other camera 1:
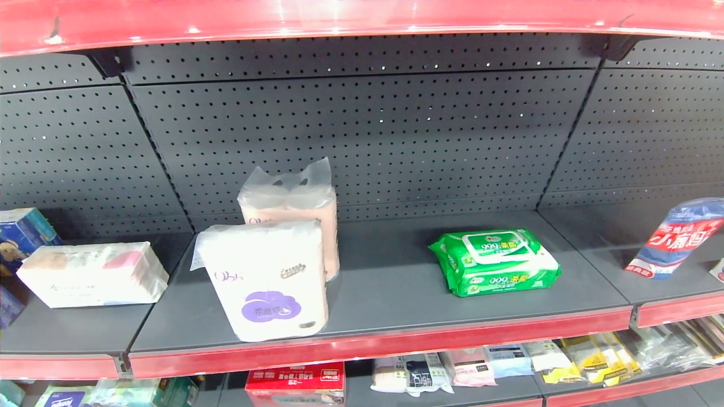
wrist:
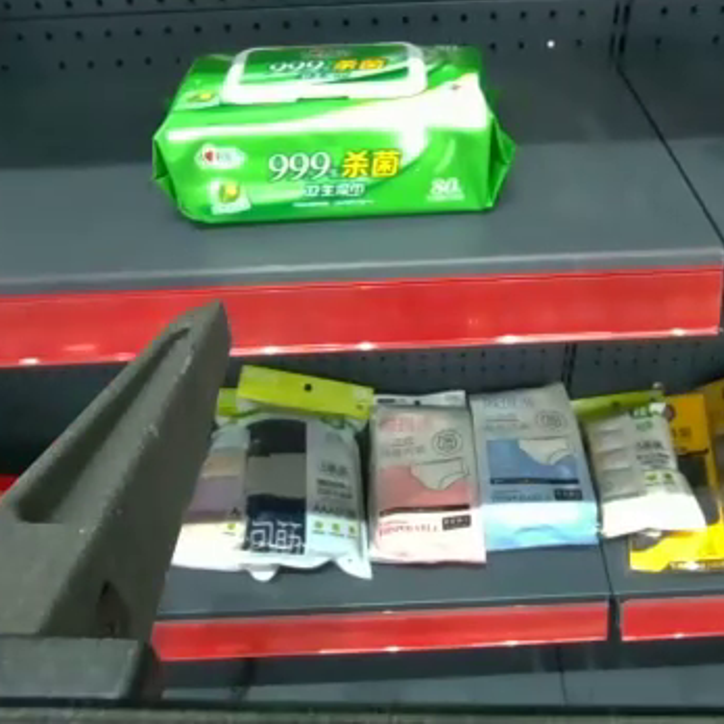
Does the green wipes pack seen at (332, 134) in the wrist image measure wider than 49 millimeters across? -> yes
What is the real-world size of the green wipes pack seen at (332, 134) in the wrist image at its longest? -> It's about 188 millimeters long.
